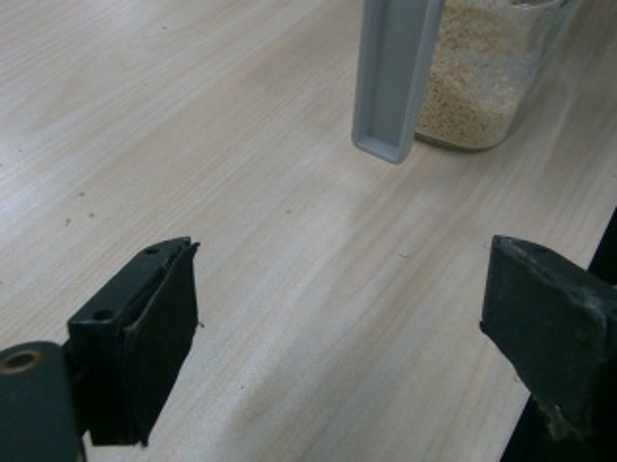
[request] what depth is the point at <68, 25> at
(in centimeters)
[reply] about 26.7 centimeters
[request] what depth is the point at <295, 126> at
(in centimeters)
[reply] about 20.3 centimeters
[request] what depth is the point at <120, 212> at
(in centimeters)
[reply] about 17.8 centimeters
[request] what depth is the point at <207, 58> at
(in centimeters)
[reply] about 23.9 centimeters
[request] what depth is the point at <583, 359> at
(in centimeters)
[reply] about 6.9 centimeters
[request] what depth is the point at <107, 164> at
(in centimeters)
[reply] about 19.4 centimeters
